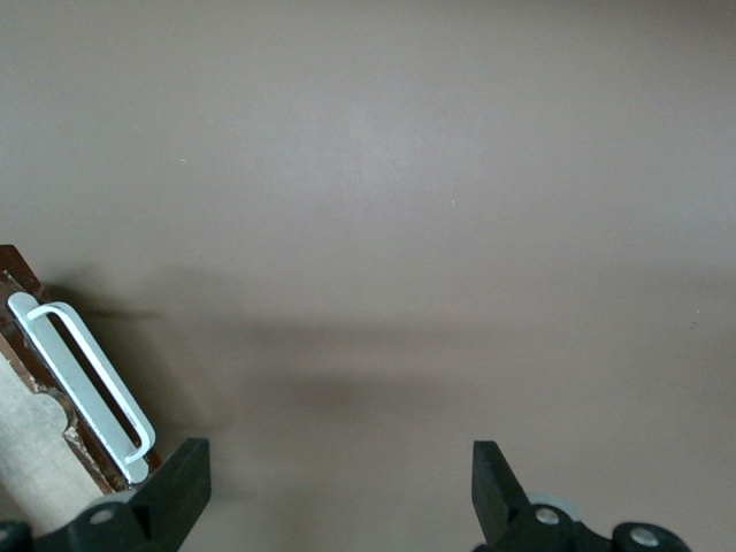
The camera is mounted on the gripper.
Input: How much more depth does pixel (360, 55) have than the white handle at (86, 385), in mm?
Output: 101
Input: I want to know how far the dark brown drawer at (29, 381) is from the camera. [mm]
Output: 403
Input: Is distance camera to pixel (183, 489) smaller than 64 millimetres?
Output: no
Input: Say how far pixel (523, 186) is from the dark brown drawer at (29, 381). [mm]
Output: 565
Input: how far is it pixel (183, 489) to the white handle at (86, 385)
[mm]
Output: 376
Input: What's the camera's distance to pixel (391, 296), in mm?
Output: 579
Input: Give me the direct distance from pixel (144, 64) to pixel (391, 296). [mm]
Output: 408
